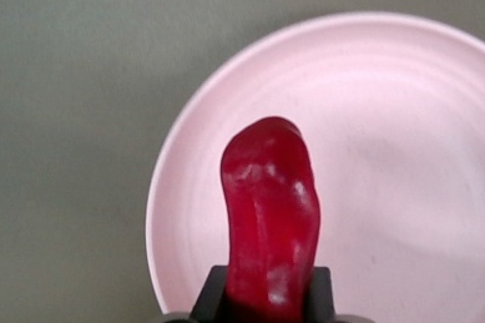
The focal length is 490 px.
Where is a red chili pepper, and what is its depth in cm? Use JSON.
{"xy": [266, 172], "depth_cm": 12.7}
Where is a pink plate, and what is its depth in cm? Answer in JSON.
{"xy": [449, 168], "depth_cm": 23.1}
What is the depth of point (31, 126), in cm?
24.0
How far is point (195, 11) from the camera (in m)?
0.23
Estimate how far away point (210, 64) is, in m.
0.23
